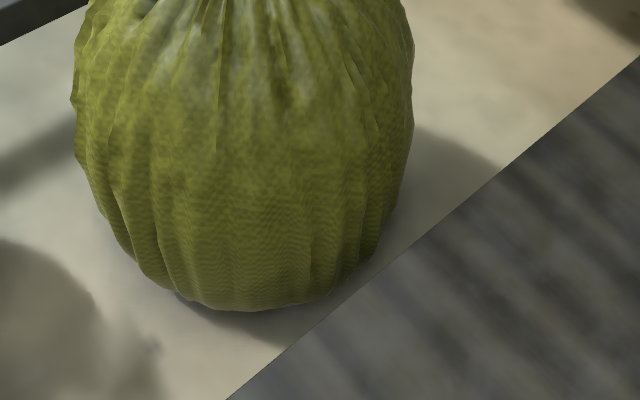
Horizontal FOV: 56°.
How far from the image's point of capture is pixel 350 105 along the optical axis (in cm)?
37.8

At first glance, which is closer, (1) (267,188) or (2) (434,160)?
(1) (267,188)

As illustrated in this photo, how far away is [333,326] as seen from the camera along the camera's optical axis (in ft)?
1.340

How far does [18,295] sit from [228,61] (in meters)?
0.366

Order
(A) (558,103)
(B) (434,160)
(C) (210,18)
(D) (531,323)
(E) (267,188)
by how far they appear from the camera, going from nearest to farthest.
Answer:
1. (C) (210,18)
2. (E) (267,188)
3. (D) (531,323)
4. (B) (434,160)
5. (A) (558,103)

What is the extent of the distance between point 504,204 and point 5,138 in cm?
53.2

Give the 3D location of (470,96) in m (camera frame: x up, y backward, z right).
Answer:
(0.126, -0.724, 0.183)

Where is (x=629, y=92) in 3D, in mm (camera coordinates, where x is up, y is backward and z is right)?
(95, -530, 275)

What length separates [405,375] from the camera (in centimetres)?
39.4

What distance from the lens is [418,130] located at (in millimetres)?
694

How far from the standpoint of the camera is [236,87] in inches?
13.90

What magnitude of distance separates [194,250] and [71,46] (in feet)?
1.413

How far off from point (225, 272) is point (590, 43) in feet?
1.936

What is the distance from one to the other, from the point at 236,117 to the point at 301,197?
0.074m

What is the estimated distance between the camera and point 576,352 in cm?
40.9

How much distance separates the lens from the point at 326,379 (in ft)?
1.281

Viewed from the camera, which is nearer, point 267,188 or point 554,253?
point 267,188

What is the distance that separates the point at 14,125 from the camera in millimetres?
668

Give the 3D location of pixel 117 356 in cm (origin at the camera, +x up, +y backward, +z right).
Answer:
(-14.3, -54.6, -18.5)

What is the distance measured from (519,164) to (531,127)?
0.244 metres

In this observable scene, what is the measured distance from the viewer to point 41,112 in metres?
0.678

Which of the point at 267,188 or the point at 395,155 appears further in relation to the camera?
the point at 395,155

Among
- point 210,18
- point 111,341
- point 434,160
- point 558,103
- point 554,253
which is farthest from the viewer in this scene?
point 558,103
